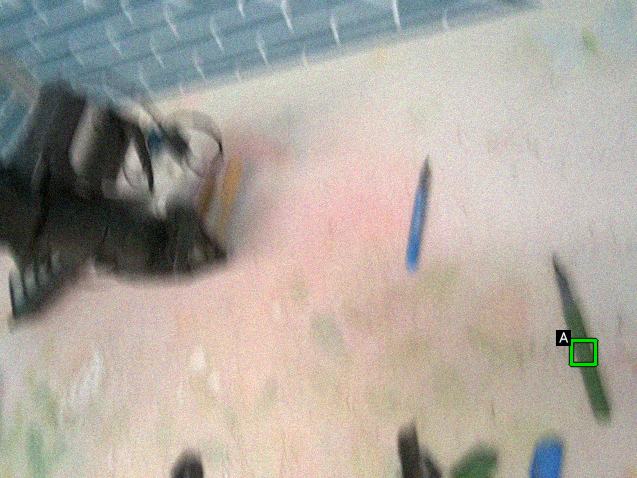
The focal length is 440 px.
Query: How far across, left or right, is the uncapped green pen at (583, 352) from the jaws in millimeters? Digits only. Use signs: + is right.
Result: +221
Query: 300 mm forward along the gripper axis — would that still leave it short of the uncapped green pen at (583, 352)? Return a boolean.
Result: False
